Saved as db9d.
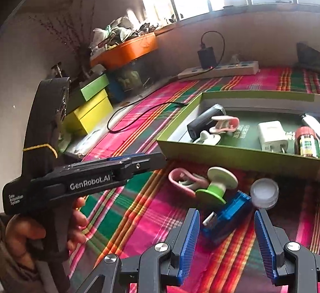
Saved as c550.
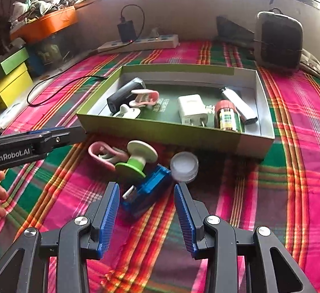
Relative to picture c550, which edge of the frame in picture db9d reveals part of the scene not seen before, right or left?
left
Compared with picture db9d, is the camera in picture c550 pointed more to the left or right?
right
